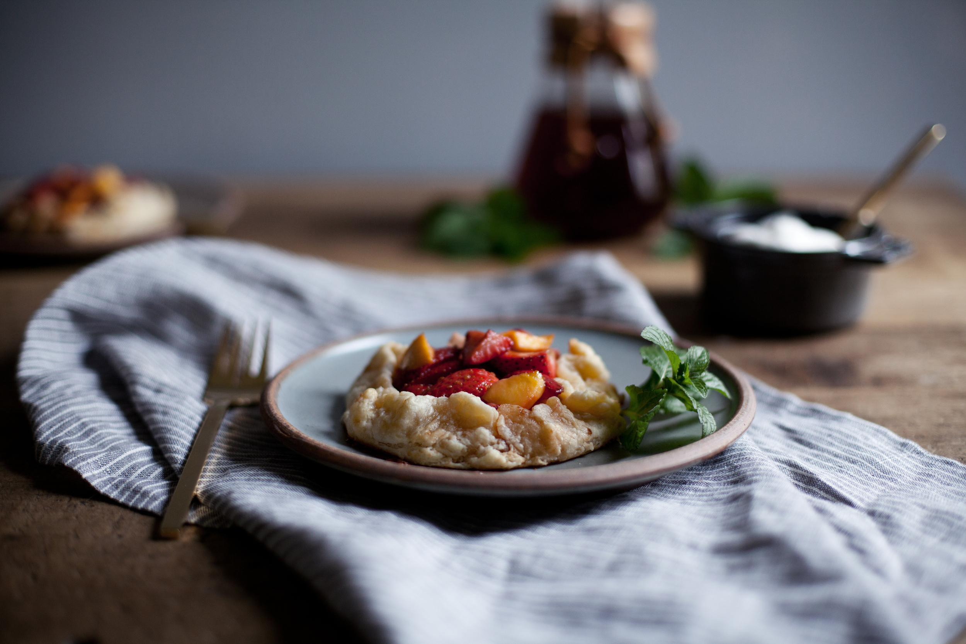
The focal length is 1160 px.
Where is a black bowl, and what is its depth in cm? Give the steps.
Position in the image: (783, 273)
Endpoints: (704, 267), (909, 254)
Size in pixels = √((909 - 704)² + (267 - 254)²) = 205 px
Actual size ≈ 12.0 cm
Distance from the camera = focal length · actual size / size in pixels = 1160 · 12.0 / 205 = 67.9 cm
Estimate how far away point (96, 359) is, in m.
0.624
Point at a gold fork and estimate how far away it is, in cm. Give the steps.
Position in the image: (219, 399)
Endpoints: (163, 538), (252, 329)
Size in pixels = √((252 - 163)² + (538 - 329)²) = 227 px
Actual size ≈ 11.2 cm
Distance from the camera = focal length · actual size / size in pixels = 1160 · 11.2 / 227 = 57.2 cm
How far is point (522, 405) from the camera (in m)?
0.497
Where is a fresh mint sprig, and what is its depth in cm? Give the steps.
Position in the image: (669, 386)
Endpoints: (628, 449), (696, 347)
Size in pixels = √((696 - 628)² + (449 - 347)²) = 123 px
Actual size ≈ 5.3 cm
Distance from the camera = focal length · actual size / size in pixels = 1160 · 5.3 / 123 = 50.0 cm
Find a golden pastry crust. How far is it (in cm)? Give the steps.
Position in the image: (483, 423)
Endpoints: (342, 419), (620, 417)
Size in pixels = √((620 - 342)² + (419 - 417)²) = 278 px
Actual size ≈ 11.7 cm
Distance from the camera = focal length · actual size / size in pixels = 1160 · 11.7 / 278 = 48.8 cm
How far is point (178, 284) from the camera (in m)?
0.660
